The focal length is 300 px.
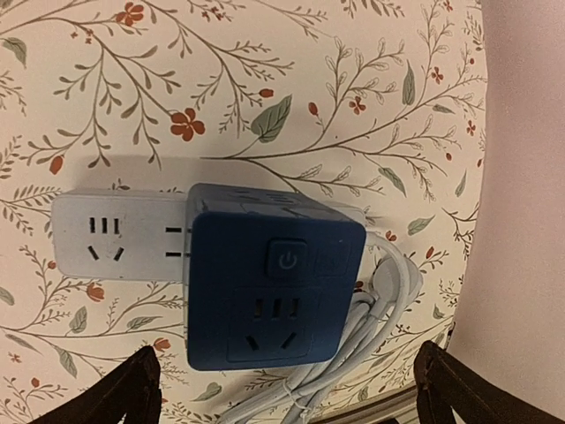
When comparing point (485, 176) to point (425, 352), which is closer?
point (425, 352)

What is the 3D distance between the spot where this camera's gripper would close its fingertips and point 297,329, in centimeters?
1.3

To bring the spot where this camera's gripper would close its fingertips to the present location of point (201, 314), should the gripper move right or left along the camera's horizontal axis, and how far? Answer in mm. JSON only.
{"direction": "left", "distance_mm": 27}

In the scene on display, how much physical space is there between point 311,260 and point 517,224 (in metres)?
0.296

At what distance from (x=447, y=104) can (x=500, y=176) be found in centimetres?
11.8

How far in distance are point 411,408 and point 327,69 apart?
0.393 metres

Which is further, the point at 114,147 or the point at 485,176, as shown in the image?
the point at 485,176

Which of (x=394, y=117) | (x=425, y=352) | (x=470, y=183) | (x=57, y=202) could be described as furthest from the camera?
(x=470, y=183)

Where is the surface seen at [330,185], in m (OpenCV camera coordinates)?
(0.030, -0.016, 0.194)

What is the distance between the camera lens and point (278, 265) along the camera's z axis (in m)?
0.092

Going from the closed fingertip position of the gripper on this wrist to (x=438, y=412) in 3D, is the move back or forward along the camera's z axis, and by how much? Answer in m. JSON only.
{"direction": "back", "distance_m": 0.019}

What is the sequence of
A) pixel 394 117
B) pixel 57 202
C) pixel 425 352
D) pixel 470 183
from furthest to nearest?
pixel 470 183 → pixel 394 117 → pixel 57 202 → pixel 425 352

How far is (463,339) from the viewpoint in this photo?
0.316m

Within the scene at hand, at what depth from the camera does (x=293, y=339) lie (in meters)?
0.101

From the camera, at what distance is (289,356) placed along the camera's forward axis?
0.103 meters

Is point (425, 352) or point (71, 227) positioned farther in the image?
point (71, 227)

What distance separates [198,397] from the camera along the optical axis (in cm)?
19.6

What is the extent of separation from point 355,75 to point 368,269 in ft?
0.462

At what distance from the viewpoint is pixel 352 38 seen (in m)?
0.177

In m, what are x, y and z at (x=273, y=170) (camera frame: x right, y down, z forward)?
(-0.006, -0.023, 0.179)

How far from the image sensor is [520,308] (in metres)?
0.257

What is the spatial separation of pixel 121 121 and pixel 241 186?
7.9 centimetres

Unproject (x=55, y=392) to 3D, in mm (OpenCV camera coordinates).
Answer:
(-176, 140, 155)

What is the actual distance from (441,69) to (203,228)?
232 mm

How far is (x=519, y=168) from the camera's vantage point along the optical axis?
0.254 meters

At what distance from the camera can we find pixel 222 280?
8.9 centimetres

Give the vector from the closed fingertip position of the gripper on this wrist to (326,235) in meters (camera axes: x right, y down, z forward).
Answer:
(0.012, -0.045, 0.004)
